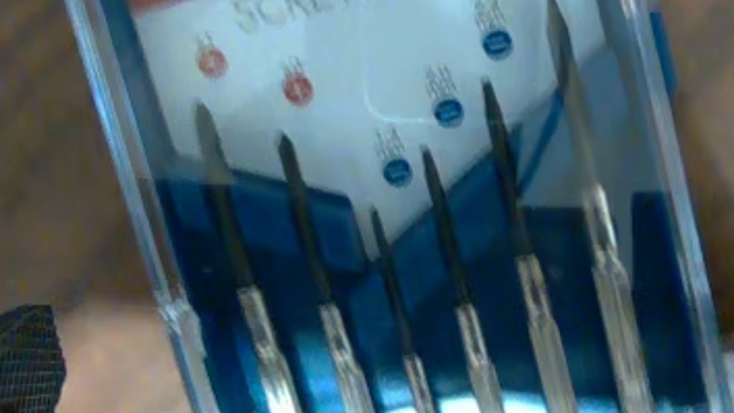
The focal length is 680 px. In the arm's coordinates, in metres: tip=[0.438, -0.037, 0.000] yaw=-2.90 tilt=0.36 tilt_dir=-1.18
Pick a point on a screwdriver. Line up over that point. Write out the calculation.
Screwdriver: pixel (272, 368)
Where the gripper would land: (375, 354)
Error right in the image: about -0.015 m
Error up in the image: about -0.002 m
Image right, in the arm's axes = (cos(yaw), sin(yaw)) = (cos(-2.90), sin(-2.90)) = (-0.971, -0.239)
Image up, in the arm's axes = (-sin(yaw), cos(yaw)) = (0.239, -0.971)
Move = error right * image right + error up * image up = -0.015 * (-0.971, -0.239) + (-0.002) * (0.239, -0.971) = (0.014, 0.006) m
New position = tip + move = (0.438, -0.037) + (0.014, 0.006) = (0.452, -0.031) m
Distance to move = sqrt(0.014^2 + 0.006^2) = 0.015 m
Lined up to begin with (within 0.02 m)? 0.015 < 0.02, so yes
